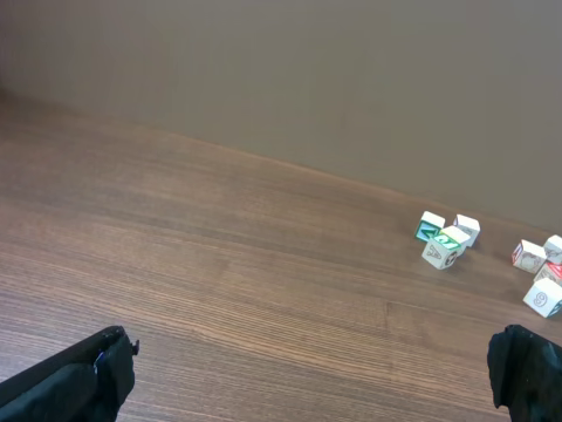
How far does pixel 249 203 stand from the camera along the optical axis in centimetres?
48.8

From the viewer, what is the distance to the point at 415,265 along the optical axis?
437 mm

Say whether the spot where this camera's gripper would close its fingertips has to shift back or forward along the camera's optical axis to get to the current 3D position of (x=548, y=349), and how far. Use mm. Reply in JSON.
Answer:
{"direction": "back", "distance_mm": 22}

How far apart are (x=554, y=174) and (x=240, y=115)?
50.1 cm

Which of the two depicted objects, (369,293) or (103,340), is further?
(369,293)

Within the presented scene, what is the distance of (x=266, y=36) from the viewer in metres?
0.538

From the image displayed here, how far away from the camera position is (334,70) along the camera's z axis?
21.39 inches

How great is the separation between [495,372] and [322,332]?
242mm

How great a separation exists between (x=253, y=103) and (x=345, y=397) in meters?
0.444

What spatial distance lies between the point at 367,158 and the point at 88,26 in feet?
1.496

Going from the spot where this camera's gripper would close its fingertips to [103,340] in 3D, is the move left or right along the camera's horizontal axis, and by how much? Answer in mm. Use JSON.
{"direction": "left", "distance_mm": 48}

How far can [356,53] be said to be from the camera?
52.6 centimetres

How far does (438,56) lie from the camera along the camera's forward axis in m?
0.509

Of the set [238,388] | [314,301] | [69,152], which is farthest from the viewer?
[69,152]

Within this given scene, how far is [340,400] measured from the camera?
27.2 centimetres

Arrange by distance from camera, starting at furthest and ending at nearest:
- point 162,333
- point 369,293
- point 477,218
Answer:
point 477,218, point 369,293, point 162,333

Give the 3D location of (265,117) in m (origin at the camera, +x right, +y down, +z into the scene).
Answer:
(-0.023, -0.144, 0.596)

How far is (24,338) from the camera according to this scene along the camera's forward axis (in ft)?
0.904

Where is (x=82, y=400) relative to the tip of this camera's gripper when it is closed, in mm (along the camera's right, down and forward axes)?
(-49, 5, -13)

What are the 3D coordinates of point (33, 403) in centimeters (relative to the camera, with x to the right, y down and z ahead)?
(-4.2, 3.3, 6.9)

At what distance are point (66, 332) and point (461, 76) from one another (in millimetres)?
545

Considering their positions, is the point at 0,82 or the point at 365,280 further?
the point at 0,82

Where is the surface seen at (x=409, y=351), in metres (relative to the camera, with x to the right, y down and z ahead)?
(0.113, 0.123, 0.323)

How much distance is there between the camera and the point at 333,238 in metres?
0.454

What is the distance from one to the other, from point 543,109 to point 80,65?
697 millimetres

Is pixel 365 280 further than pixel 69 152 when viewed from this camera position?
No

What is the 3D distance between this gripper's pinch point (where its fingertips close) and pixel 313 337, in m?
0.236
